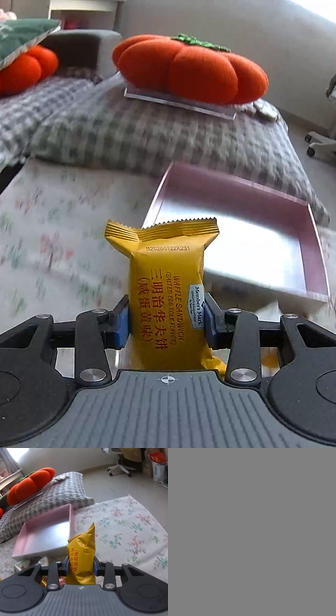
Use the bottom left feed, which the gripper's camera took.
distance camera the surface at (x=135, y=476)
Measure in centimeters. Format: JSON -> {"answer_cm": 123.3}
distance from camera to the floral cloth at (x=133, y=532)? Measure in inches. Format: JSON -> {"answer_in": 10.3}
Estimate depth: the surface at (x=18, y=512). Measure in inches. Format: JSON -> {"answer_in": 18.0}
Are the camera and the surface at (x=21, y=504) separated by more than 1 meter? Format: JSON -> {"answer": false}
